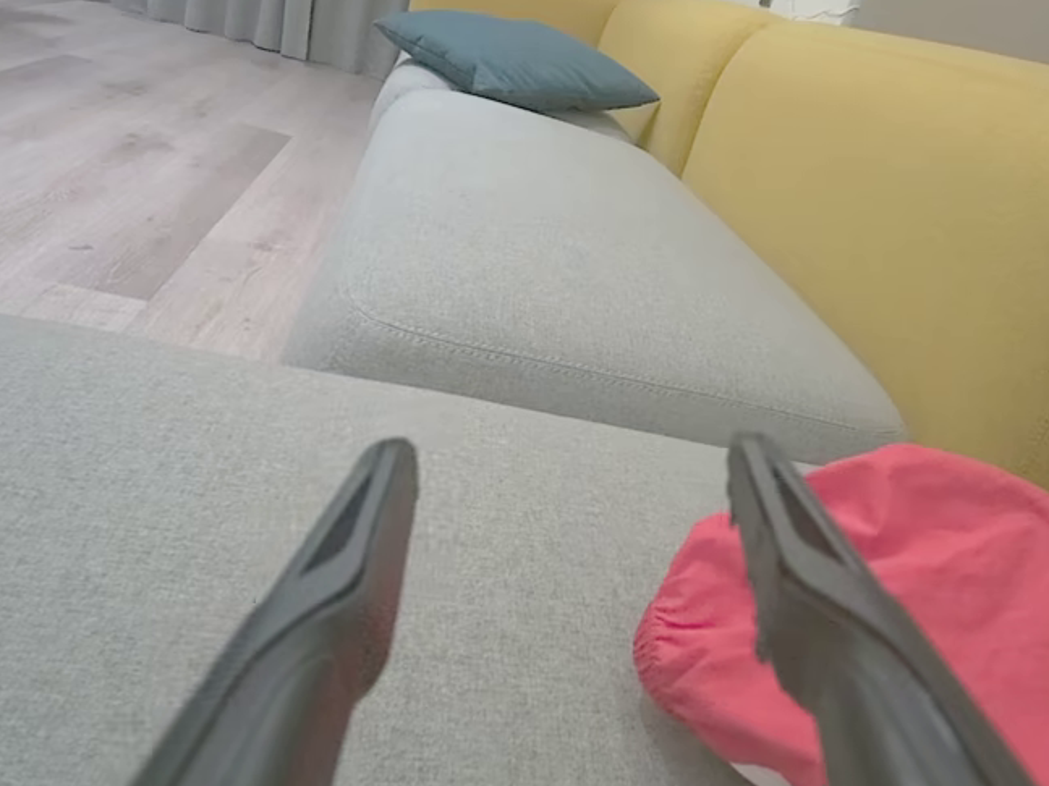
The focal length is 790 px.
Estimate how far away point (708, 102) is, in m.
1.591
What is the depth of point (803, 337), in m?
0.796
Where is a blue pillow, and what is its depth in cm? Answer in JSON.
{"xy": [520, 63], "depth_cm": 161.2}
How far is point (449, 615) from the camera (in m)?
0.285
